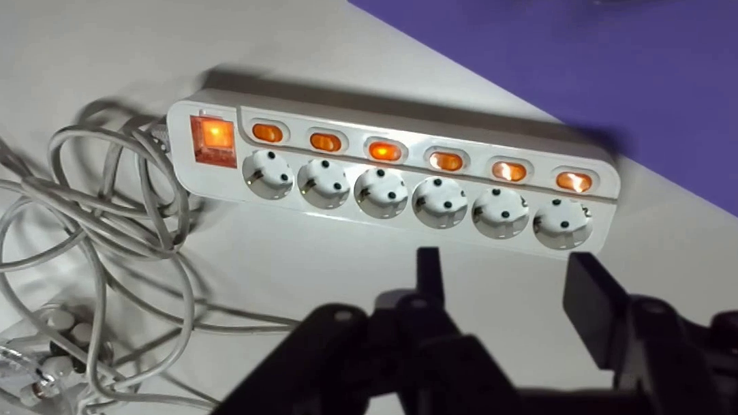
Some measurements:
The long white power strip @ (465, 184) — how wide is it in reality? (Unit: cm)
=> Approximately 7.7 centimeters.
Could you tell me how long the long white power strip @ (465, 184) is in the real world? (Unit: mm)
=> Around 308 millimeters long.
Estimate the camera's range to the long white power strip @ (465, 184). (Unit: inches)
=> It's about 13.4 inches away.
